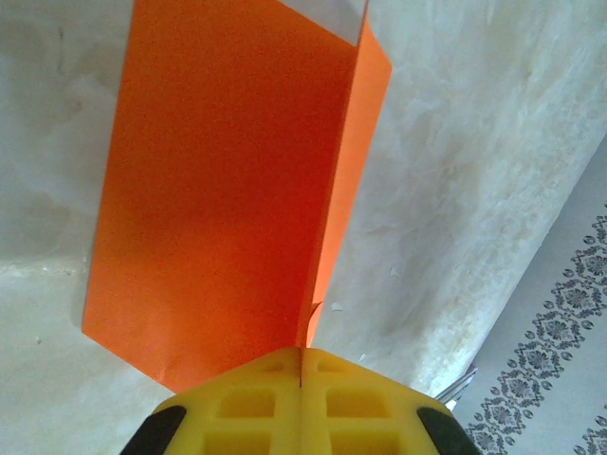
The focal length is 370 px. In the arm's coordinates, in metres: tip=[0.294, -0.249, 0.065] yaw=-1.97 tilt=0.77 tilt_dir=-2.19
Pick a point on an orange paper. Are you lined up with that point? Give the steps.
Orange paper: at (241, 103)
Where the gripper would land if lowered straight down: (208, 281)
Gap right in the image ≈ 0.022 m
Gap up in the image ≈ 0.051 m
Image right, in the arm's axes = (cos(yaw), sin(yaw)) = (cos(-1.97), sin(-1.97)) = (-0.389, -0.921)
Image up, in the arm's axes = (-sin(yaw), cos(yaw)) = (0.921, -0.389)
Move = gap right × image right + gap up × image up = 0.022 × (-0.389, -0.921) + 0.051 × (0.921, -0.389) = (0.038, -0.040) m
Goal = tip + move = (0.294, -0.249) + (0.038, -0.040) = (0.332, -0.289) m
Distance to move = √(0.038² + (-0.040)²) = 0.055 m
Lined up (within 0.02 m)? 0.055 ≥ 0.02, so no
